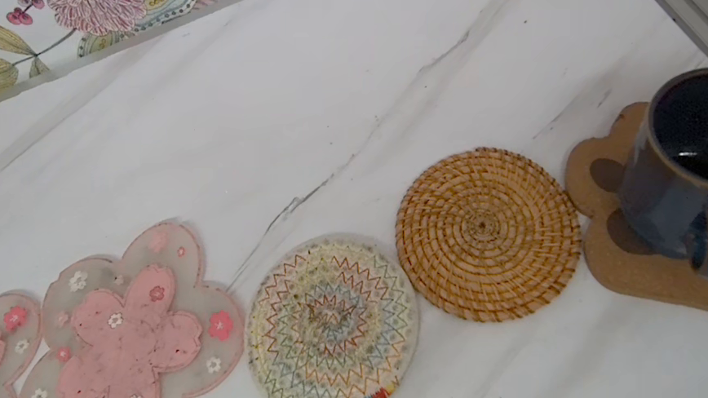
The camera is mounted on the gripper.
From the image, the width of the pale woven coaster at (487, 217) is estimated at 10.5 cm.
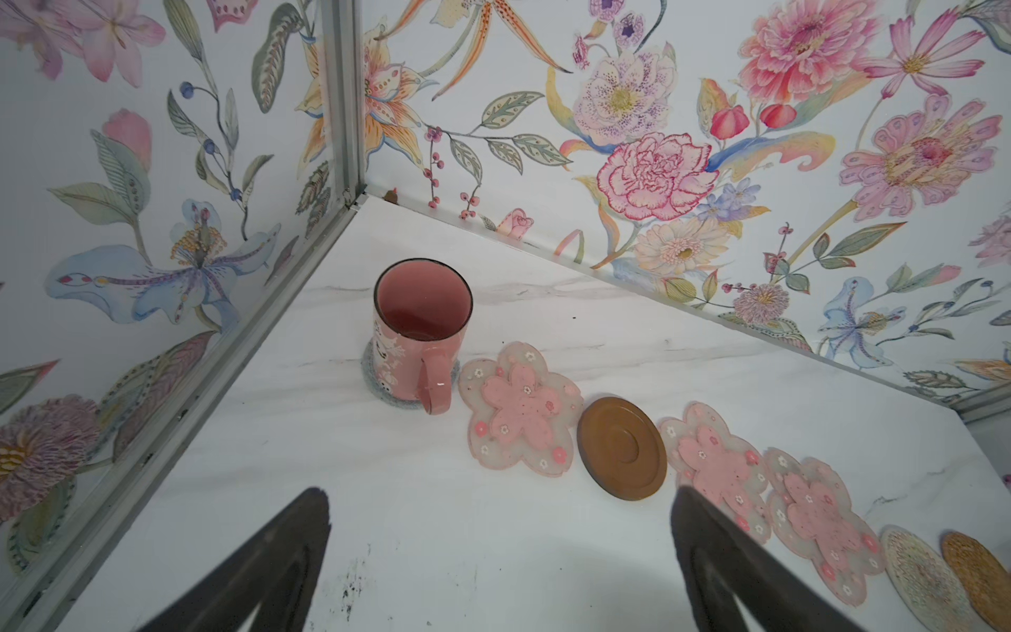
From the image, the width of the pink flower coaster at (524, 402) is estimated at 14.1 cm.
